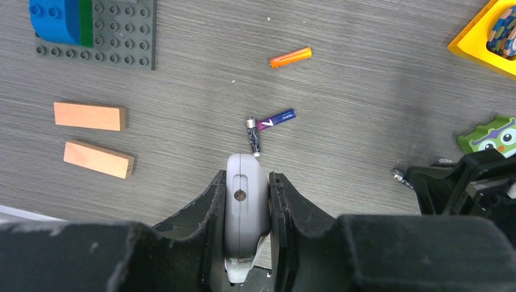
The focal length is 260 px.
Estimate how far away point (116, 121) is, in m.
0.289
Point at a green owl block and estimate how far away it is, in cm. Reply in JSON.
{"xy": [493, 135], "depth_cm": 26.5}
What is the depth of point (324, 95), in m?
0.284
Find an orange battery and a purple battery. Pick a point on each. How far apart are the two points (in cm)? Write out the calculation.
Orange battery: at (292, 57), depth ≈ 26.8 cm
Purple battery: at (264, 124), depth ≈ 28.4 cm
Offset across the image ≈ 7.3 cm
Depth offset = 28.4 - 26.8 = 1.6 cm
Distance = √(offset across the image² + depth offset²) = √(7.3² + 1.6²) = 7.5 cm
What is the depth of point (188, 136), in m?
0.302
